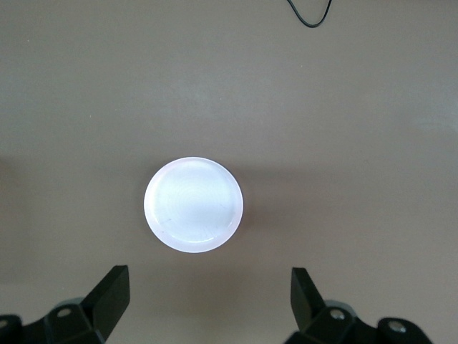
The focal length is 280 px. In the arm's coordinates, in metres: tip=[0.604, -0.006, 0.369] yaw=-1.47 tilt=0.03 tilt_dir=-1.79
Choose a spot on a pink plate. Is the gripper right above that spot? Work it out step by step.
Pink plate: at (192, 203)
Going straight down, the gripper lands at: (217, 180)
Offset right in the picture: about -0.049 m
Offset up in the picture: about -0.044 m
Picture right, in the arm's axes = (cos(yaw), sin(yaw)) = (cos(-1.47), sin(-1.47)) = (0.101, -0.995)
Picture up, in the arm's axes = (-sin(yaw), cos(yaw)) = (0.995, 0.101)
Move = offset right * picture right + offset up * picture up = -0.049 * (0.101, -0.995) + (-0.044) * (0.995, 0.101) = (-0.049, 0.044) m
New position = tip + move = (0.604, -0.006) + (-0.049, 0.044) = (0.555, 0.038) m
Distance to move = sqrt((-0.049)^2 + 0.044^2) = 0.066 m
Lined up (within 0.02 m)? 0.066 >= 0.02, so no
